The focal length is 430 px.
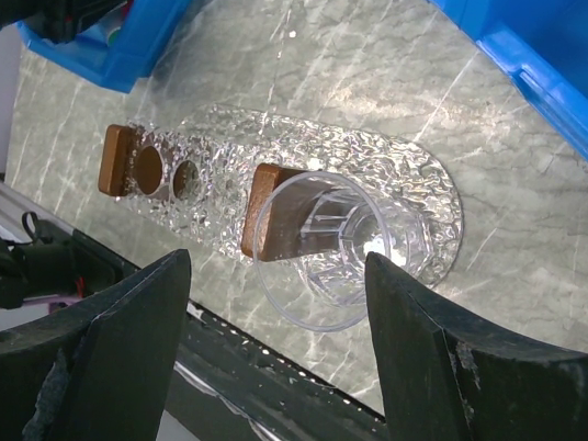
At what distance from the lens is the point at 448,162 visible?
27.8 centimetres

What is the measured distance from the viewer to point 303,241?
0.29 metres

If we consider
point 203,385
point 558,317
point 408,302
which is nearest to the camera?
point 408,302

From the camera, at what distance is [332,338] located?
33.0cm

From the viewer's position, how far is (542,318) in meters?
0.25

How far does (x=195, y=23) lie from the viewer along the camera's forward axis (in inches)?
16.29

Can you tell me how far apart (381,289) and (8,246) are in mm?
517

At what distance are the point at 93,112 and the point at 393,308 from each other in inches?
20.39

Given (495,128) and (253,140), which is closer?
(495,128)

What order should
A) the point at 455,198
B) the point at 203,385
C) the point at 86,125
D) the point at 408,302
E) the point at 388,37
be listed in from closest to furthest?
the point at 408,302
the point at 455,198
the point at 388,37
the point at 203,385
the point at 86,125

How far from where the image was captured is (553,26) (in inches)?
9.43

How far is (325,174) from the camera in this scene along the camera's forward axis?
0.742ft

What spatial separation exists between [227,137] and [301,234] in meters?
0.15

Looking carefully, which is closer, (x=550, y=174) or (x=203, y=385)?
(x=550, y=174)

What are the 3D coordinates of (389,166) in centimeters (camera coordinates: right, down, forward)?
(6.7, -3.8, 30.0)

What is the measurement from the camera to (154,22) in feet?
1.29

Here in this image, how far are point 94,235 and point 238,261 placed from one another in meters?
0.24

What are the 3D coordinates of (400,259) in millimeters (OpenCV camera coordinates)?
(71, 26, 289)

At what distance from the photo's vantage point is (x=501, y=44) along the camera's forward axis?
20.7cm

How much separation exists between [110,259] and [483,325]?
0.48 metres

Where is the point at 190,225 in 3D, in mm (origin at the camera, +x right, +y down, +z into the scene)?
(-96, 4, 401)

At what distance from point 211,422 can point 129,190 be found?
224 millimetres

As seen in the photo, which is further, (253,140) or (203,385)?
(203,385)
